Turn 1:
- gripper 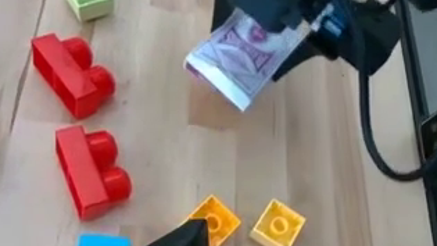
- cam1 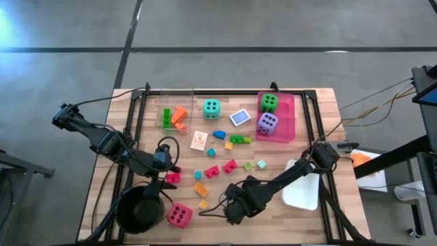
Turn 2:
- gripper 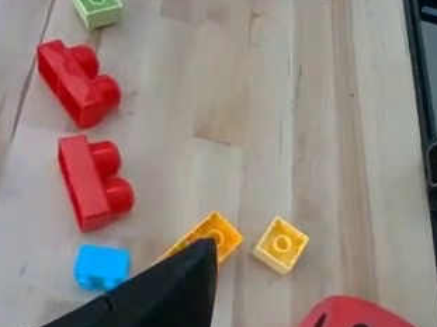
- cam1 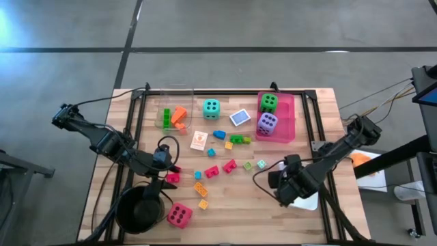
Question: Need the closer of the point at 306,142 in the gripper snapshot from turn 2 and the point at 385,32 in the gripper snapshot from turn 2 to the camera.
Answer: The point at 306,142 in the gripper snapshot from turn 2

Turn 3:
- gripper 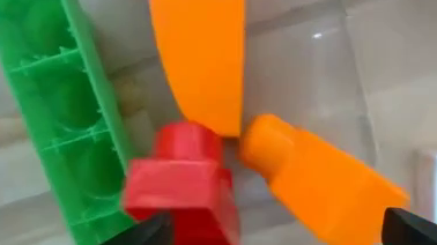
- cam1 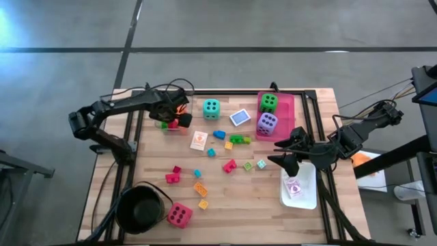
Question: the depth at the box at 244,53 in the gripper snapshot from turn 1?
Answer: Roughly 38.2 cm

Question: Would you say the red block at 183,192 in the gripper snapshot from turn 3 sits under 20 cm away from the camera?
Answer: Yep

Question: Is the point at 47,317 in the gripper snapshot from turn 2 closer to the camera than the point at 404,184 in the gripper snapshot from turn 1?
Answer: Yep

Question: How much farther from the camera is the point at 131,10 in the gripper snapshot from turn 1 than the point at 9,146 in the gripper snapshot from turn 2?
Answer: 7.8 cm

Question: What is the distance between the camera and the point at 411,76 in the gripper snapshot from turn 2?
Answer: Roughly 47.8 cm

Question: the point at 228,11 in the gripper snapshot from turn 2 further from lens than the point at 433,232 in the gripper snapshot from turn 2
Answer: Yep

